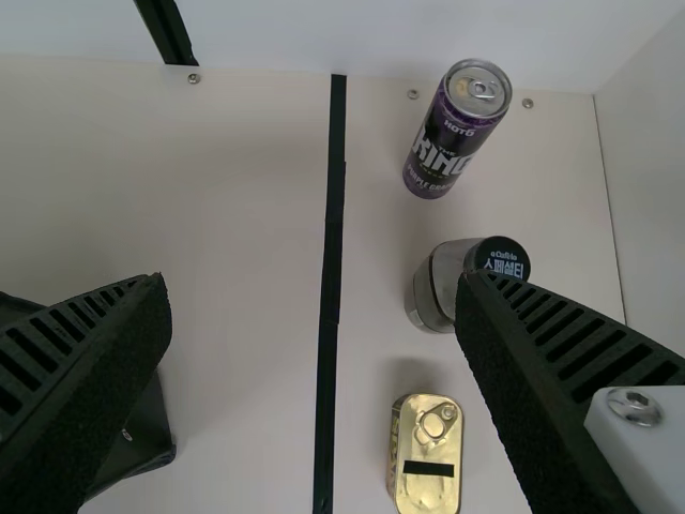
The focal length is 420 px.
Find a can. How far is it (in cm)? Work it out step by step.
Location: (472, 99)
Edge pixels: (428, 110), (479, 147)
Apparent size = √((479 - 428)² + (147 - 110)²) = 63 px
Actual size ≈ 5.3 cm
Distance from the camera = focal length · actual size / apparent size = 420 · 5.3 / 63 = 35.3 cm
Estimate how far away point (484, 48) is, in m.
0.453
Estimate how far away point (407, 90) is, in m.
0.498
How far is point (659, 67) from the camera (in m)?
0.415
